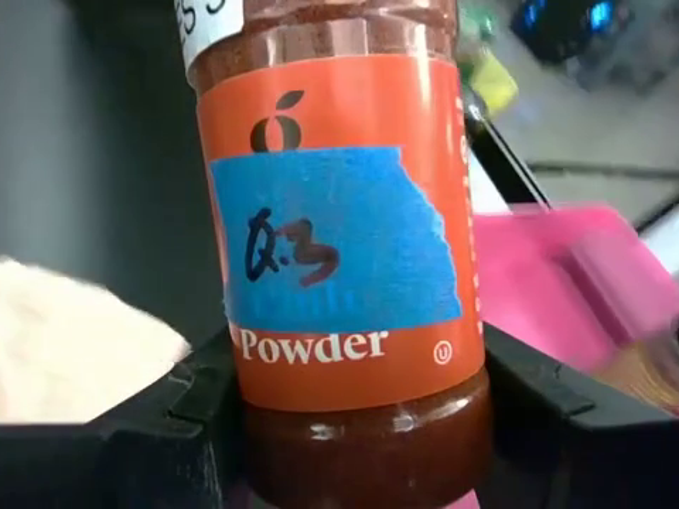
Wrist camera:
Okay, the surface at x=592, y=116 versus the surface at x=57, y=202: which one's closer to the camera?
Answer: the surface at x=57, y=202
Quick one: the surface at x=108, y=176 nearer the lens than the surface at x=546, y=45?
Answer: yes
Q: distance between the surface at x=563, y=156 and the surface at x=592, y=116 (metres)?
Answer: 0.61 m
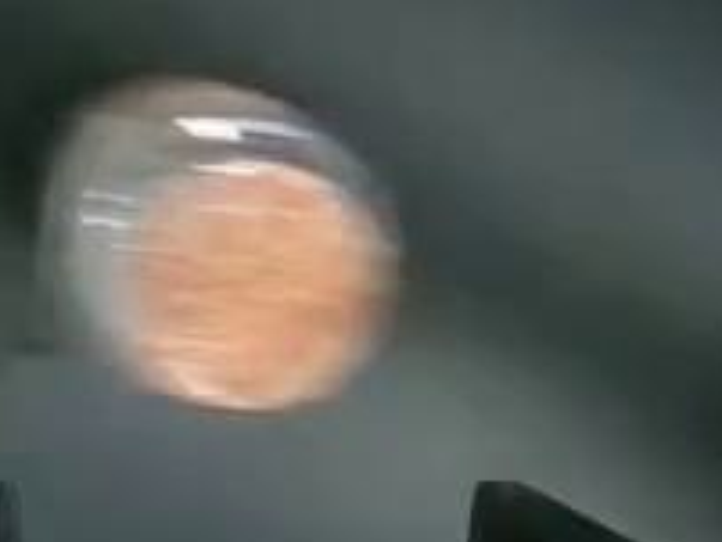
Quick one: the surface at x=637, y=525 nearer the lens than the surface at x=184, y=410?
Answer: no
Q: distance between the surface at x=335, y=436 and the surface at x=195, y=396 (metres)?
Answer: 0.08 m
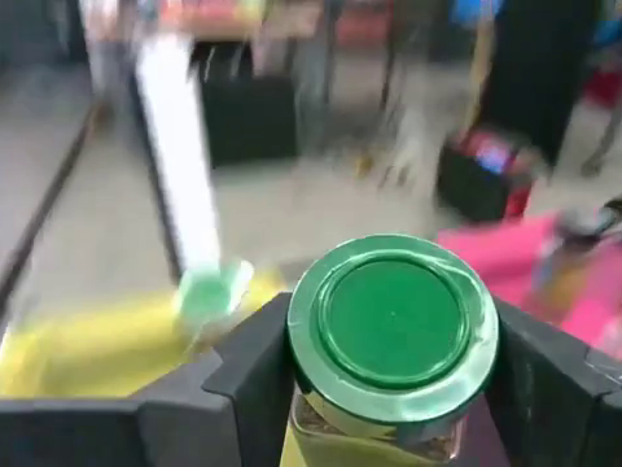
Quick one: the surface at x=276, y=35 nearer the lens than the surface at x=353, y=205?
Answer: no
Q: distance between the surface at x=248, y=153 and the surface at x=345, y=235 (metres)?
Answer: 0.90 m
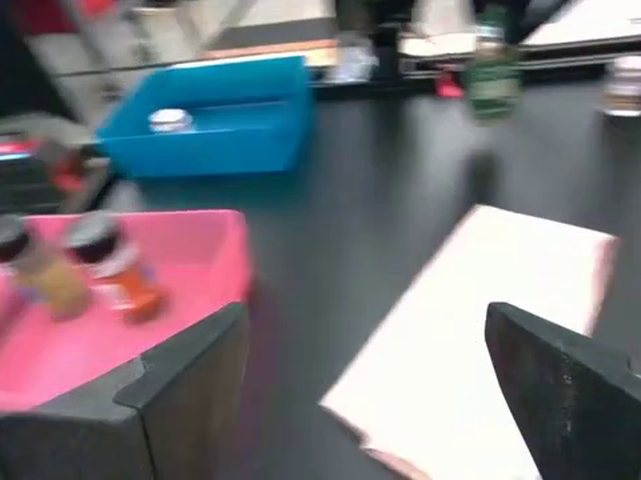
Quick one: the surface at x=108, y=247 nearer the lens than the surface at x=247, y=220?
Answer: yes
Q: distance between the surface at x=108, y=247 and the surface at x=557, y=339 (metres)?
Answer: 0.34 m
